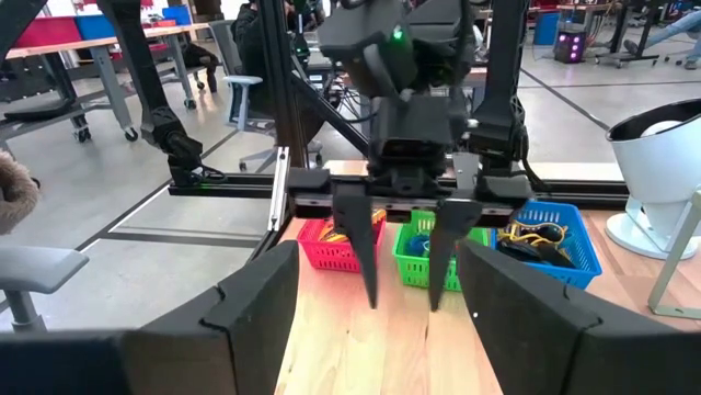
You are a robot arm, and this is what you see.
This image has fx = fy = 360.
Align with the red basket at (326, 244): left or right?
[a] left [b] right
[a] left
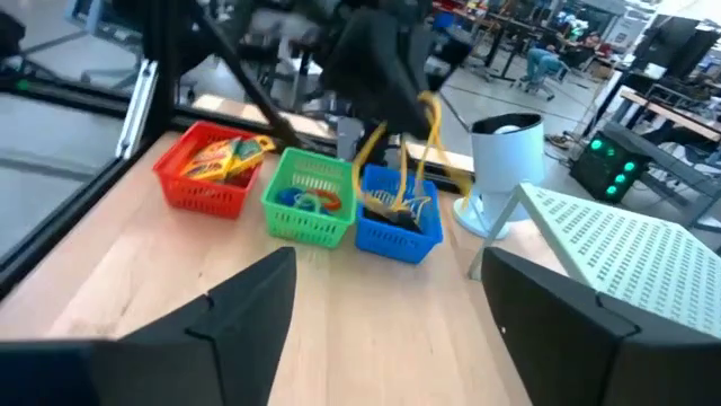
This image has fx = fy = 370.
Align with the red basket at (212, 173): left or right?
[a] left [b] right
[a] left
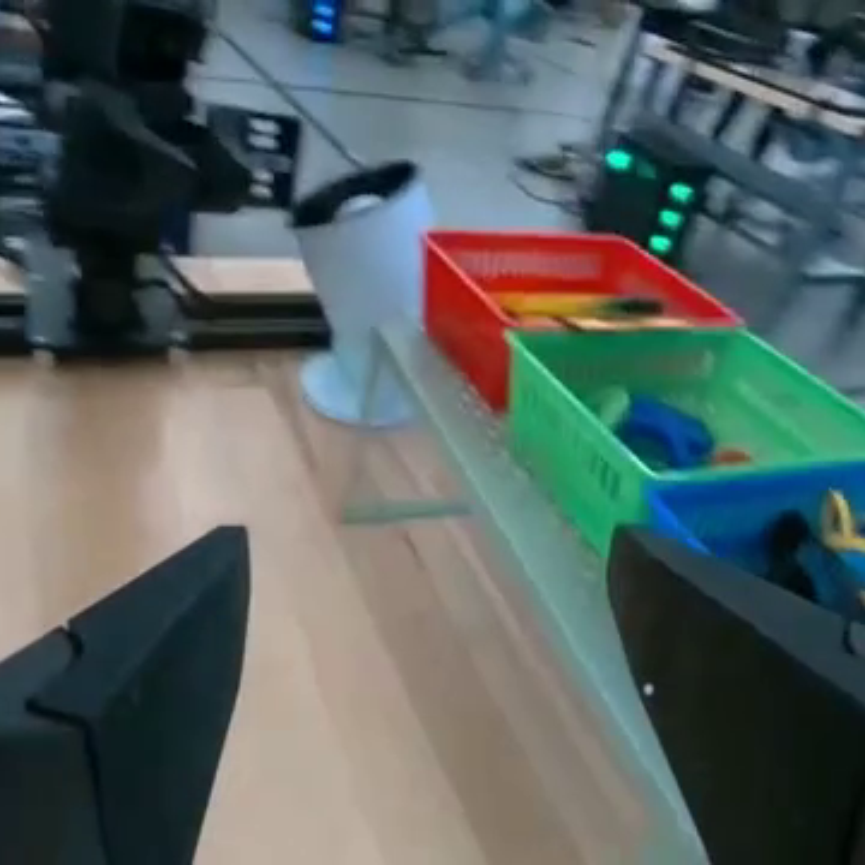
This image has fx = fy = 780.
Align with the green bin at (565, 445): left or right?
[a] right [b] left
[a] right
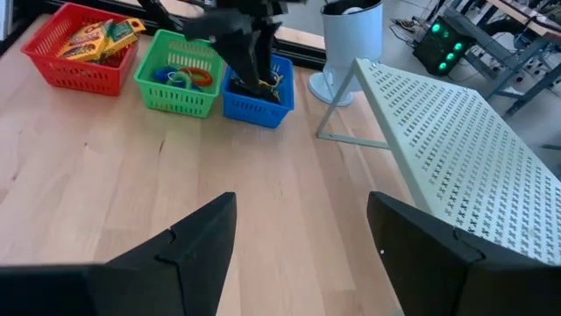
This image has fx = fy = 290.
Align with the red basket at (83, 53): left or right?
[a] left [b] right
[a] left
